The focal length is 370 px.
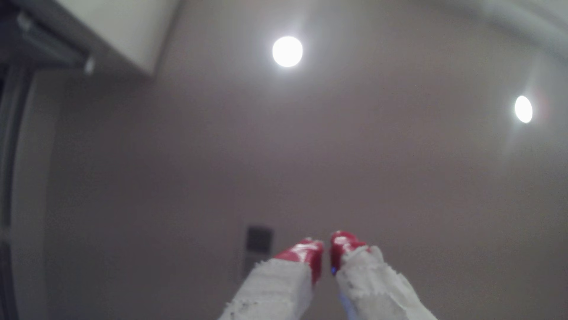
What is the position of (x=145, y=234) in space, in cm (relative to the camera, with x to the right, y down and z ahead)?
(-39.7, 17.5, 86.5)

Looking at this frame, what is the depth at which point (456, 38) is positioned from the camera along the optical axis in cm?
87.0

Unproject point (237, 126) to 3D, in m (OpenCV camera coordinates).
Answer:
(-0.146, -0.100, 0.868)

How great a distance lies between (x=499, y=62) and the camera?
86.8 centimetres

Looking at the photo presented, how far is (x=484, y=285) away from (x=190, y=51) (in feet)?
3.36

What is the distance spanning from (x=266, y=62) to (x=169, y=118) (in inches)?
11.08

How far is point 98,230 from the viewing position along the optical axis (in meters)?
0.87

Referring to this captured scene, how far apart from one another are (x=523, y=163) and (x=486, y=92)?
0.24 m

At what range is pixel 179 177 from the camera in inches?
34.09

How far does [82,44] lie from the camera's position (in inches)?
25.87

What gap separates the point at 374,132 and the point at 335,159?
116 mm

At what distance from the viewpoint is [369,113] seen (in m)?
0.86

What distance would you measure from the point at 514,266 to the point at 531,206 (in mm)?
185

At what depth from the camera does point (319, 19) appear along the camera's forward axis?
87.4cm

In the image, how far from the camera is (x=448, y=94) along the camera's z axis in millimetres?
867

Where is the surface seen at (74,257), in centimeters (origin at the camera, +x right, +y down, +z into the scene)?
(-67.8, 27.4, 87.4)

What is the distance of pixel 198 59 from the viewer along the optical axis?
2.871ft

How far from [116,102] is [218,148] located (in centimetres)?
34.0
